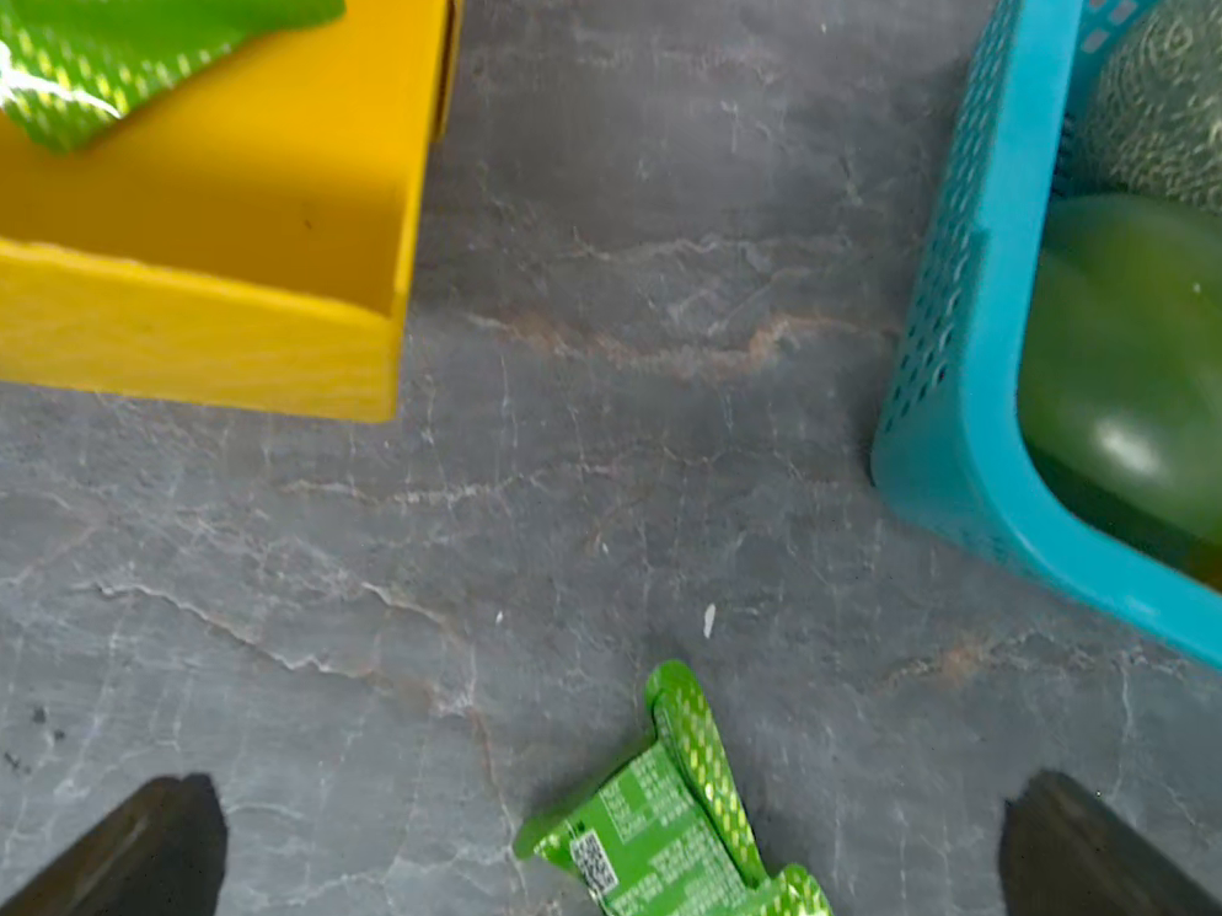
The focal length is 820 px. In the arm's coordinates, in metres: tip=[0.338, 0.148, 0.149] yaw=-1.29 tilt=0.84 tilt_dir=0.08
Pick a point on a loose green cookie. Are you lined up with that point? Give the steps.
Loose green cookie: pixel (689, 904)
Going straight down, the gripper lands at: (500, 736)
Gap right in the image ≈ 0.048 m
Gap up in the image ≈ -0.037 m
Image right, in the arm's axes = (cos(yaw), sin(yaw)) = (cos(-1.29), sin(-1.29)) = (0.277, -0.961)
Image up, in the arm's axes = (-sin(yaw), cos(yaw)) = (0.961, 0.277)
Move = gap right × image right + gap up × image up = 0.048 × (0.277, -0.961) + (-0.037) × (0.961, 0.277) = (-0.022, -0.056) m
New position = tip + move = (0.338, 0.148) + (-0.022, -0.056) = (0.316, 0.092) m
Length of the move = √((-0.022)² + (-0.056)²) = 0.060 m
Lined up (within 0.02 m)? 0.060 ≥ 0.02, so no
